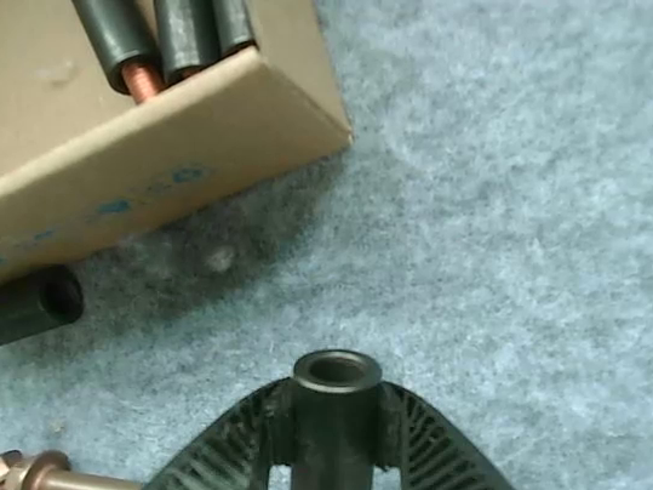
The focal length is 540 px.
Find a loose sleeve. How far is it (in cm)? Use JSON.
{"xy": [23, 307], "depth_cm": 16.8}
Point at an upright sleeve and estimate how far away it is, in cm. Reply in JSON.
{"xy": [333, 466], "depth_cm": 11.1}
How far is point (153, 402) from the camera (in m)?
0.169
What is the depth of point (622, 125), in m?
0.130
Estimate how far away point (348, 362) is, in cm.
11.8
